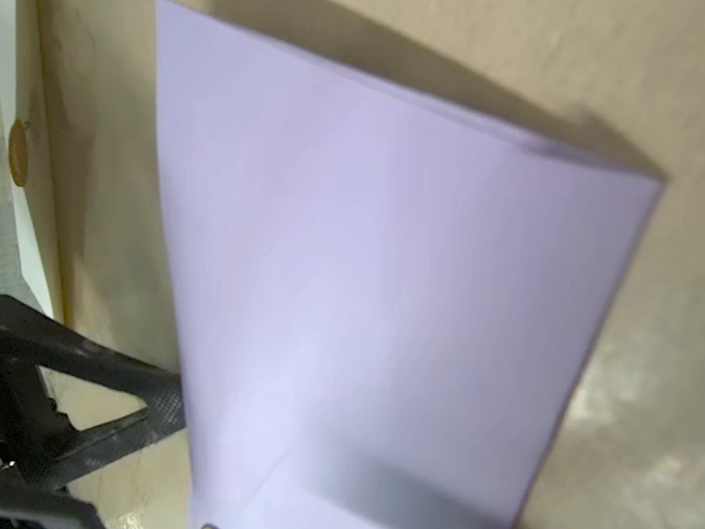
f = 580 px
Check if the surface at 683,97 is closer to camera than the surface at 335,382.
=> Yep.
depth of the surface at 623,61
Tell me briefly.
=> The surface at 623,61 sits 0.066 m from the camera.
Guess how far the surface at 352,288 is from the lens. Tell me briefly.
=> Measured from the camera, the surface at 352,288 is 0.102 m away.
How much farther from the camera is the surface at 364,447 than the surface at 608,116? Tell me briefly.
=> The difference in camera distance, the surface at 364,447 minus the surface at 608,116, is 0.039 m.
